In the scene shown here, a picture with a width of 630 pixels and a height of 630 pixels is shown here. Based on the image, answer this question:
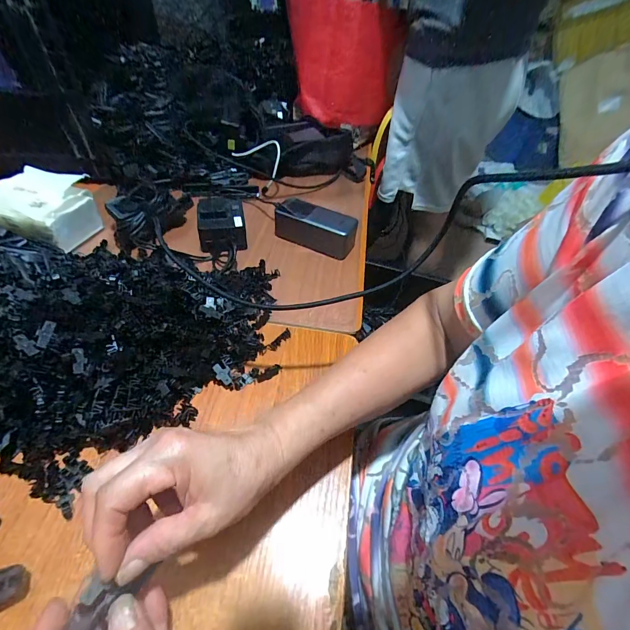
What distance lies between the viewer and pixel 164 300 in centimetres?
37.6

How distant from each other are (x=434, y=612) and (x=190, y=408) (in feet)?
0.899

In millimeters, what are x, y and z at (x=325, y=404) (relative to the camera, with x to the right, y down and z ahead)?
(9, 74, 288)

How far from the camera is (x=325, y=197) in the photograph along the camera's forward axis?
71.0 cm

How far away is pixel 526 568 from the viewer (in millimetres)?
184

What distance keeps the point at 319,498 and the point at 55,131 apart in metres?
0.741

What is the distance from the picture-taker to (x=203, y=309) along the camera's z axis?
40.7 cm

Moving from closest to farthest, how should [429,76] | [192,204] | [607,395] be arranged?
[607,395], [192,204], [429,76]

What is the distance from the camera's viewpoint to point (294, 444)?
265mm

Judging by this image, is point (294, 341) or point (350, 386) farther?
point (294, 341)

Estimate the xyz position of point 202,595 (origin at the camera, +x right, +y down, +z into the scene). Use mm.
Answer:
(-90, 225, 277)

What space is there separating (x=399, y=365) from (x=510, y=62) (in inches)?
29.60

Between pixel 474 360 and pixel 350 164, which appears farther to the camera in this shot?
pixel 350 164

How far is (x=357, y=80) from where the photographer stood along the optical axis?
898 millimetres

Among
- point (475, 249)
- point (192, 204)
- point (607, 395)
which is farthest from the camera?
point (475, 249)

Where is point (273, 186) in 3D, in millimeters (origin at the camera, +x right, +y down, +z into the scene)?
(-79, -245, 659)

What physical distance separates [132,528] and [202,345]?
7.48 inches

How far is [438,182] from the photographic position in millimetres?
897

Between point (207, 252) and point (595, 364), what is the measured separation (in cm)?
50.1

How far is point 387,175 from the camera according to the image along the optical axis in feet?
2.926

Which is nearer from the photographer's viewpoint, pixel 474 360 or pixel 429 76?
pixel 474 360

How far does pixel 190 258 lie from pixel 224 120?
12.57 inches

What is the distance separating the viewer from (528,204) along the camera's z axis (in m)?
1.710
